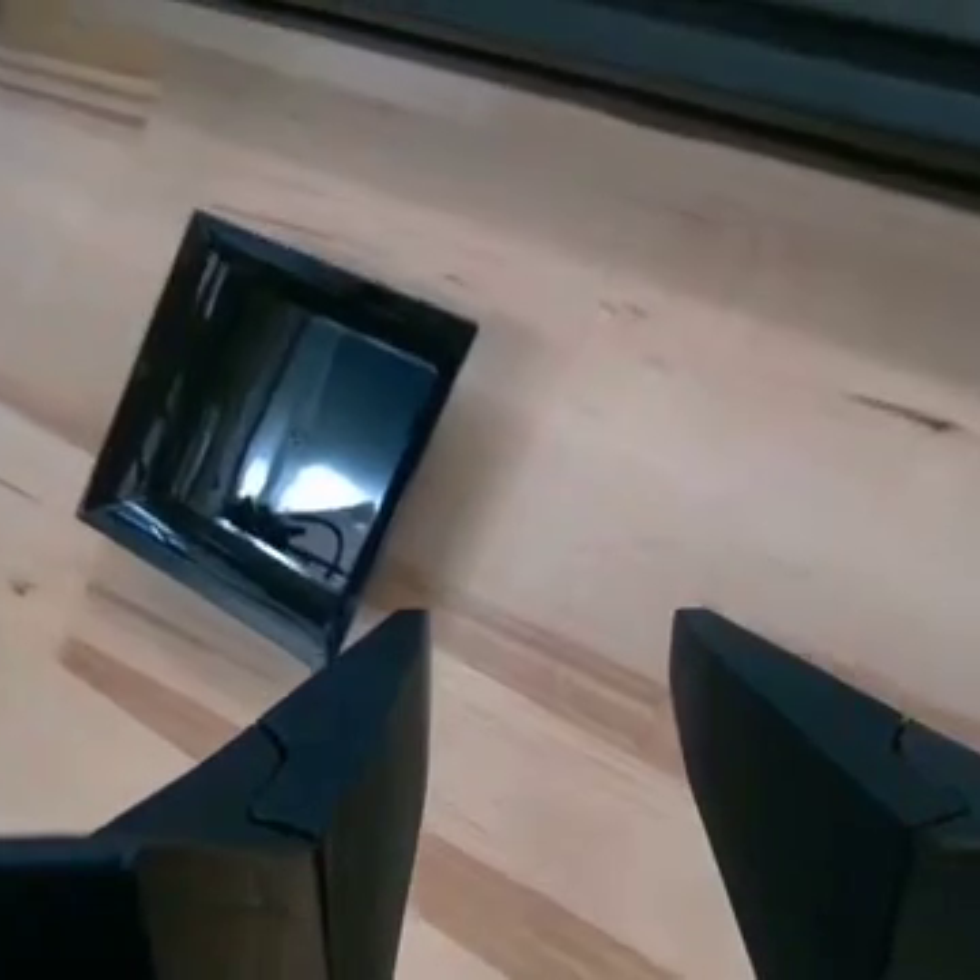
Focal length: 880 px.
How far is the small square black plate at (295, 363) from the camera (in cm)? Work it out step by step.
True size ≈ 6.3 cm
Edge pixels: (199, 591), (336, 270)
Apparent size = √((336 - 199)² + (591 - 270)²) = 349 px
Depth = focal length × true size / apparent size = 880 × 6.3 / 349 = 15.9 cm
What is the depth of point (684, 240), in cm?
14.3
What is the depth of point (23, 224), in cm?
19.7
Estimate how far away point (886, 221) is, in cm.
13.2
